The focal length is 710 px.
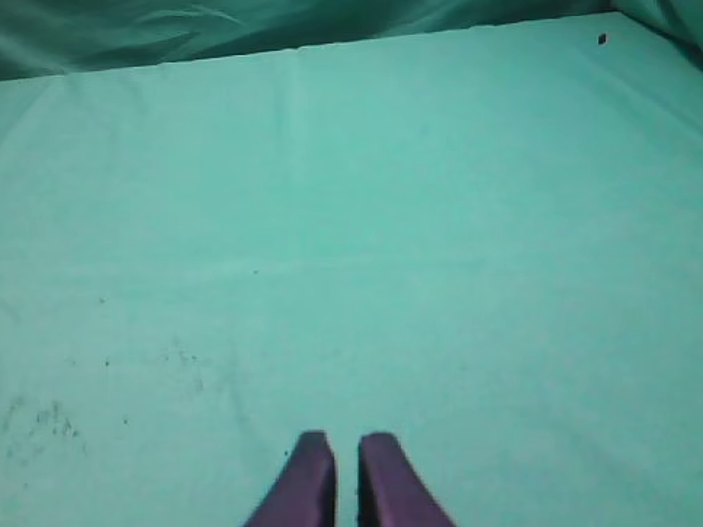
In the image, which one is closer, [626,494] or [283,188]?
[626,494]

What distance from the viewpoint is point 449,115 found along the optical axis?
541 millimetres

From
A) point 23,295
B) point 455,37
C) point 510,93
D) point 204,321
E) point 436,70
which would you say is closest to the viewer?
point 204,321

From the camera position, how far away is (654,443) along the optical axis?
28.3 centimetres

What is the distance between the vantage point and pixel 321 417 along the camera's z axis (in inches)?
12.24

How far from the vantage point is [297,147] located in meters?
0.526

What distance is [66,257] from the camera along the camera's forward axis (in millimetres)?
437

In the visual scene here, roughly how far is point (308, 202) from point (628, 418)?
242mm

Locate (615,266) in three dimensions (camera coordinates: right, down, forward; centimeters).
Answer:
(13.8, 0.2, 37.5)

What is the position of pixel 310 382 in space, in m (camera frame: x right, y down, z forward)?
(-0.019, 0.055, 0.329)

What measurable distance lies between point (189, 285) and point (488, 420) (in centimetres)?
18.8

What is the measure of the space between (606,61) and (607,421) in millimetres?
383

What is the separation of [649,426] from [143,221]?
1.057 feet

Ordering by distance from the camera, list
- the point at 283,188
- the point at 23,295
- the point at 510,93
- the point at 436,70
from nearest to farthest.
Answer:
the point at 23,295 < the point at 283,188 < the point at 510,93 < the point at 436,70

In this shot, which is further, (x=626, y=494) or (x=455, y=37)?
(x=455, y=37)

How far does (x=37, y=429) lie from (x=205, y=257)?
0.454 feet

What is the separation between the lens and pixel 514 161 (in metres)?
0.474

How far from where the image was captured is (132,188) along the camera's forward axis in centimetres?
50.2

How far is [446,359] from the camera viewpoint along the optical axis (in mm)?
332

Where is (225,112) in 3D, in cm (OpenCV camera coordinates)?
(-10.4, -12.5, 59.1)

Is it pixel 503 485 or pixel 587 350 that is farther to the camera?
pixel 587 350

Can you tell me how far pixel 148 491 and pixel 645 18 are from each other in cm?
56.9

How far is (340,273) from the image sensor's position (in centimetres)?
39.6
